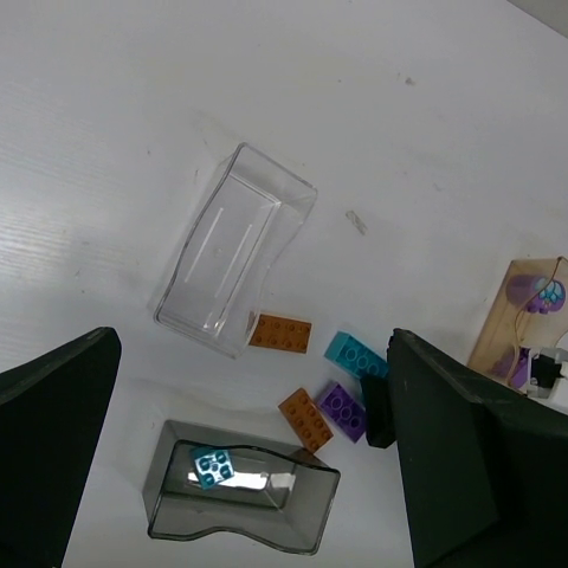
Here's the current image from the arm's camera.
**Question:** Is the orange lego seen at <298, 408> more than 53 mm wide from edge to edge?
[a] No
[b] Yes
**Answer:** [a] No

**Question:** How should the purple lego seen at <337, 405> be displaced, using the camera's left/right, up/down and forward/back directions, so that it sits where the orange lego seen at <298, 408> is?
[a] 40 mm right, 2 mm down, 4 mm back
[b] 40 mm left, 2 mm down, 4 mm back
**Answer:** [b] 40 mm left, 2 mm down, 4 mm back

